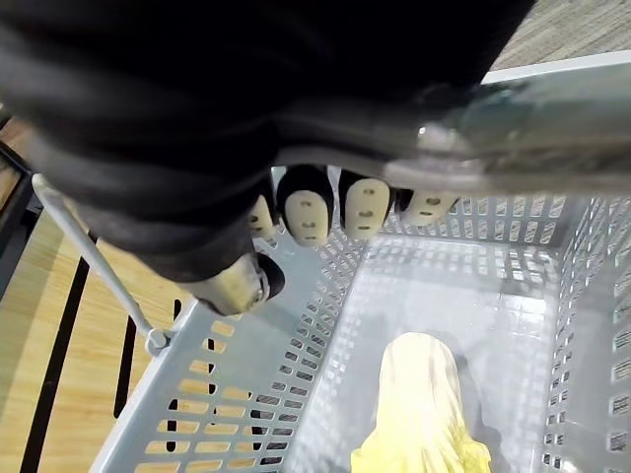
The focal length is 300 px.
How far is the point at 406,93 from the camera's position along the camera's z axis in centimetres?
6.7

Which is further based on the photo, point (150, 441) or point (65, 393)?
point (65, 393)

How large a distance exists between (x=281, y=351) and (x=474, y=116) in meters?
0.25

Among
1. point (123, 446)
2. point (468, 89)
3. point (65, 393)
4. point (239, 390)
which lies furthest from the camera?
point (65, 393)

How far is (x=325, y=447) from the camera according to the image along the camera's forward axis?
11.81 inches

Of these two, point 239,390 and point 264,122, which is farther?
point 239,390

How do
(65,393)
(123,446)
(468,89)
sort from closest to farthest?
(468,89) < (123,446) < (65,393)

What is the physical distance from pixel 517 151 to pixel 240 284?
7.6 centimetres

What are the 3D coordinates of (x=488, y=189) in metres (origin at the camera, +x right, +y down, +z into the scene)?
(0.042, -0.014, 0.069)

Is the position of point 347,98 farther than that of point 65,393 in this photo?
No

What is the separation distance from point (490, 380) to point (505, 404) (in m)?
0.02

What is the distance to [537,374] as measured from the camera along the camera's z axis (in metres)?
0.25

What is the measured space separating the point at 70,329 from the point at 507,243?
0.53 meters

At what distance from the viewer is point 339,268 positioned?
13.60 inches

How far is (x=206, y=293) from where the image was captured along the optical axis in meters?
0.09

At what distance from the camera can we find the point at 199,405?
21.1 cm

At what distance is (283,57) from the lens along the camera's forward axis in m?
0.06

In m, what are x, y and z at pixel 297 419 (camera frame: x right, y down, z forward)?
(-0.012, 0.180, 0.311)

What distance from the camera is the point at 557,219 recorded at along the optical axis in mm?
257

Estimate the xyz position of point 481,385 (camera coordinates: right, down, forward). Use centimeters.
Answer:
(15.7, 12.5, 26.9)

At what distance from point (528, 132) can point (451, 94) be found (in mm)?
18

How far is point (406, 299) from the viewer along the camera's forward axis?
0.34 metres

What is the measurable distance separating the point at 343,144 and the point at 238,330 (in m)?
0.19
